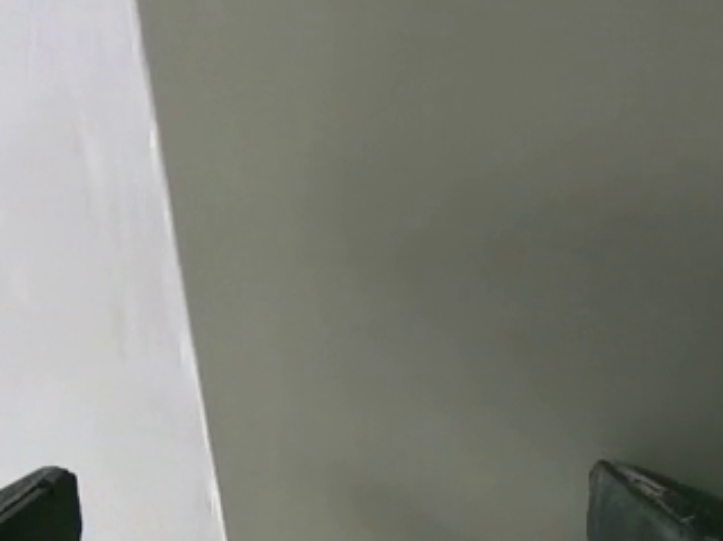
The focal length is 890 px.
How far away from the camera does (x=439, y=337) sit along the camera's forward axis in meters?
0.171

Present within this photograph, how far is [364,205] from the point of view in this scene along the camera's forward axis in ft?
0.596

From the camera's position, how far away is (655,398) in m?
0.133

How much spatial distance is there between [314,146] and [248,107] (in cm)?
2.8

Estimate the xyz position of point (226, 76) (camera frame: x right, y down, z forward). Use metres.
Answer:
(-0.032, -0.045, 0.216)

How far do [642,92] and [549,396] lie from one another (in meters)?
0.052

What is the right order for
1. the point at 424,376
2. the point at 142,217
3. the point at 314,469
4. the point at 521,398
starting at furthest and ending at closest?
the point at 142,217
the point at 314,469
the point at 424,376
the point at 521,398

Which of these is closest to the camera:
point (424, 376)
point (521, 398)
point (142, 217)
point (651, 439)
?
point (651, 439)

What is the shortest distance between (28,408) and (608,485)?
0.169 m

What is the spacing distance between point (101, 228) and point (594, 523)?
0.545 ft

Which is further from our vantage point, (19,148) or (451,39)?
(19,148)

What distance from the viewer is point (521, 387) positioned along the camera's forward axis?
0.155 meters

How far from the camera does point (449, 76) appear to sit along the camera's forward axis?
0.156 m

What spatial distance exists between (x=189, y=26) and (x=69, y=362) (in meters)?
0.098

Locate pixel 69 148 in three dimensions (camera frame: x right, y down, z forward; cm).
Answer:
(-8.1, -3.3, 24.9)

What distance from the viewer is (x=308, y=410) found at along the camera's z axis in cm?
21.5

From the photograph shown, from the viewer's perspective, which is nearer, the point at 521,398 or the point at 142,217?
the point at 521,398

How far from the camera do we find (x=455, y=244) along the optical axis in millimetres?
162

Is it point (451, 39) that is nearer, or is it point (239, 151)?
point (451, 39)

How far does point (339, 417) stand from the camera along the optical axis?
0.669 feet

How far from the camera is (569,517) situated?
152mm

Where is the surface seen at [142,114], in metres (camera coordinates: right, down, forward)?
(-0.062, -0.044, 0.257)

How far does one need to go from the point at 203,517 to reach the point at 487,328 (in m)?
0.152
